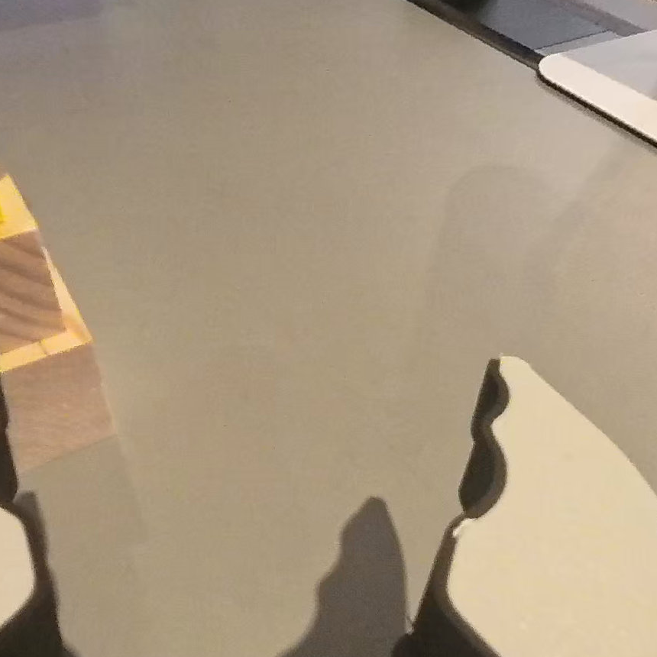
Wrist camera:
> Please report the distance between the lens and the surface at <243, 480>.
20.8 cm
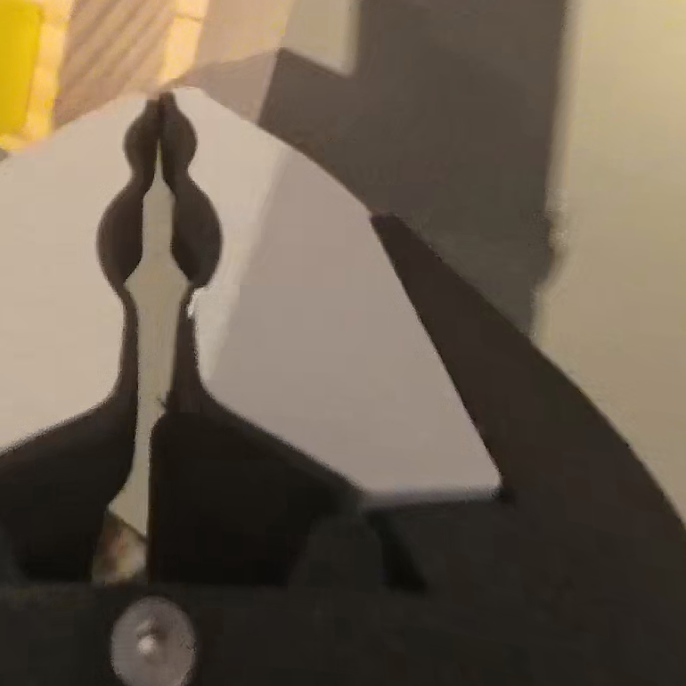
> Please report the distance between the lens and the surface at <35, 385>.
7.0 cm
